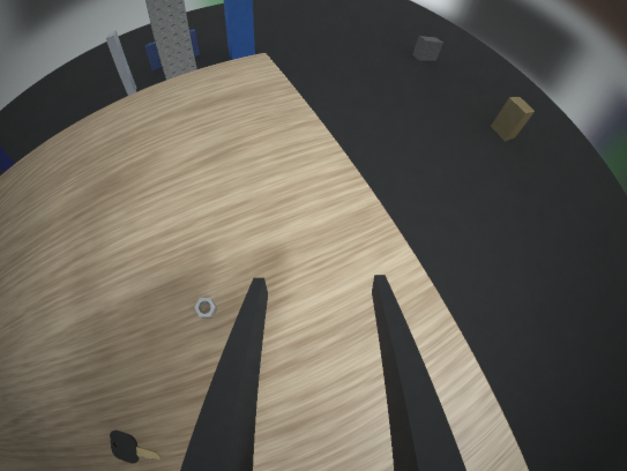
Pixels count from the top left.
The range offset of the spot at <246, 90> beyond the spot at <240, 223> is 7.5 centimetres.
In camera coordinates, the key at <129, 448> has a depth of 11.1 centimetres.
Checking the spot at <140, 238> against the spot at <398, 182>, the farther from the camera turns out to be the spot at <398, 182>.
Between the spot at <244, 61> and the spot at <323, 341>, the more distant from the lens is the spot at <244, 61>.
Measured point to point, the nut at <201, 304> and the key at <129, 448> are 12.7 centimetres apart.
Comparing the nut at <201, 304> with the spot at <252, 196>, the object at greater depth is the spot at <252, 196>.
